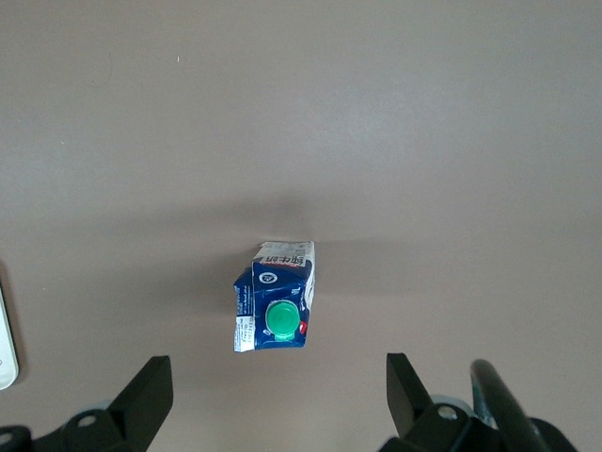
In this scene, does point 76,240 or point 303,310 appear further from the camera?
point 76,240

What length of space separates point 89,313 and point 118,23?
42.4 centimetres

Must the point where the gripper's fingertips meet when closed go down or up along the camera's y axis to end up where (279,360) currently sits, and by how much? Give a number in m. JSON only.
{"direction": "down", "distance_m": 0.149}

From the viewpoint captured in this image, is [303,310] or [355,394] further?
[355,394]

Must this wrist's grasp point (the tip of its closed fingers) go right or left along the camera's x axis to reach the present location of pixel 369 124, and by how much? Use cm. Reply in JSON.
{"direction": "right", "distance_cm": 10.3}

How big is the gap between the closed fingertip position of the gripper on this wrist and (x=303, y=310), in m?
0.212

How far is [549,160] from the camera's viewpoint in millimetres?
513

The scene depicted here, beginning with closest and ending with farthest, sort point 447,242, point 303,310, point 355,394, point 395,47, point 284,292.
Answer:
point 284,292 → point 303,310 → point 395,47 → point 447,242 → point 355,394

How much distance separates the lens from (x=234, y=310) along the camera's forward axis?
55.9 cm

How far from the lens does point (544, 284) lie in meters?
0.546

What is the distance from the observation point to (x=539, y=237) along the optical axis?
53.3 cm

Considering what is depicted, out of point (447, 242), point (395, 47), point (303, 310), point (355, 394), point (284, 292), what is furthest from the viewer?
point (355, 394)

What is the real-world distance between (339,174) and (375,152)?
0.198 ft

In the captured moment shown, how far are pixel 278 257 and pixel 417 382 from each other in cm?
31.2

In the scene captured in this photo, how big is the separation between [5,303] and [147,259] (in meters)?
0.239

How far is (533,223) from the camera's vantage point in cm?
52.9

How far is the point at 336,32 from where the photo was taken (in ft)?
1.595

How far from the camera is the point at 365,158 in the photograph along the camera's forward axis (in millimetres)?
516

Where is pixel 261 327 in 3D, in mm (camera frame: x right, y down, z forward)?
(-39, 95, 348)

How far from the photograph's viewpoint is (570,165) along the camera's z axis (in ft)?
1.685

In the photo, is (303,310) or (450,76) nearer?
(303,310)

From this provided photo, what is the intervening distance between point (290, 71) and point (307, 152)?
111 mm

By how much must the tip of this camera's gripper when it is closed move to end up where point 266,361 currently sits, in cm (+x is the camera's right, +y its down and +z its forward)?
(-4.7, 15.1, 41.0)

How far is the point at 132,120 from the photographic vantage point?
51.0cm

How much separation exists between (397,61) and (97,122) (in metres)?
0.427

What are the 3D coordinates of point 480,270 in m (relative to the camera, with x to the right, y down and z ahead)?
(0.265, 0.065, 0.543)

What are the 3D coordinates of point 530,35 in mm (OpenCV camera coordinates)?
(304, -258, 483)
